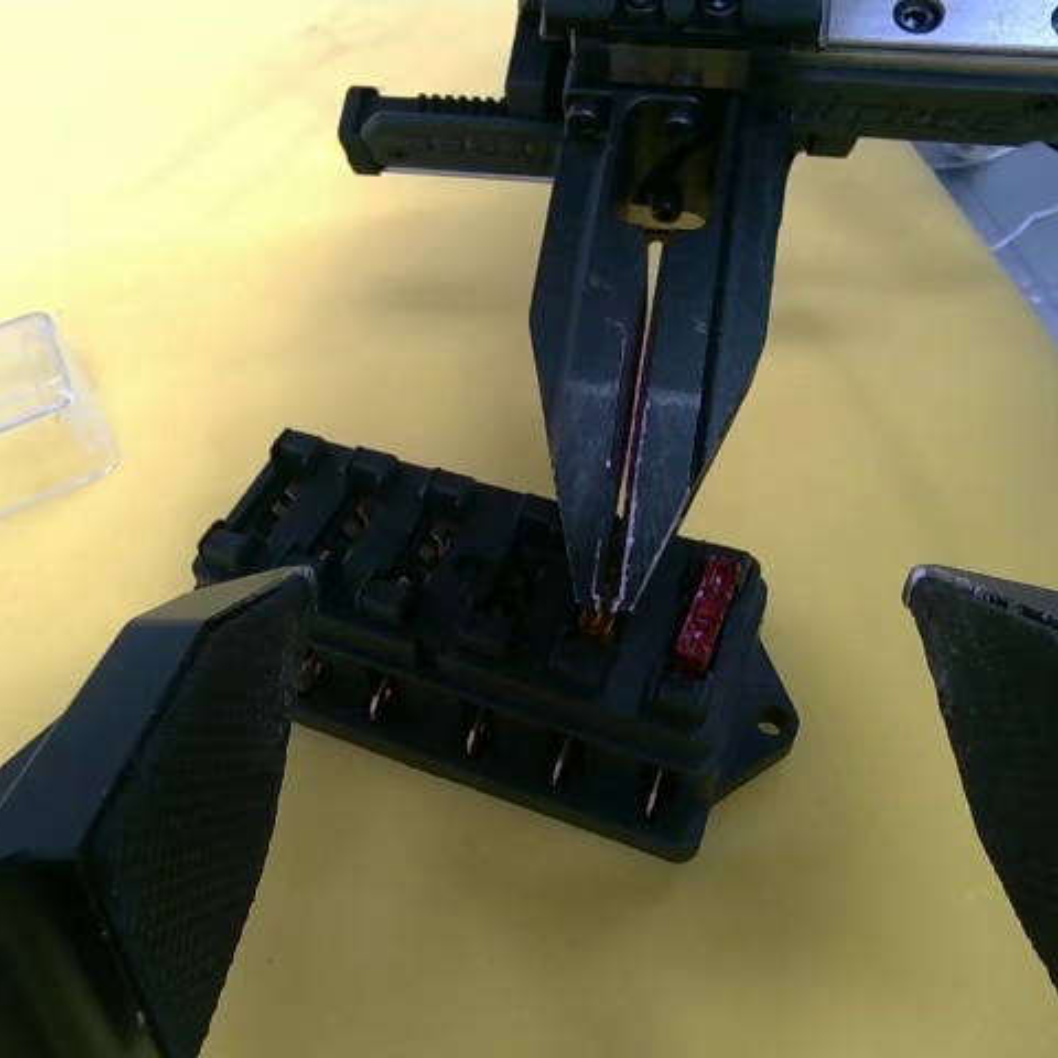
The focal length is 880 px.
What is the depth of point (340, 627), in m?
0.136
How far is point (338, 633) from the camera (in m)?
0.138
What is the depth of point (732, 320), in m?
0.117
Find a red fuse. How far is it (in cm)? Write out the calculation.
Position in the image: (713, 600)
Endpoints: (686, 673), (725, 560)
Span in the image = √((725 - 686)² + (673 - 560)²) = 120 px
Real span ≈ 1.8 cm
Depth = focal length × real span / span in the image = 880 × 1.8 / 120 = 13.2 cm
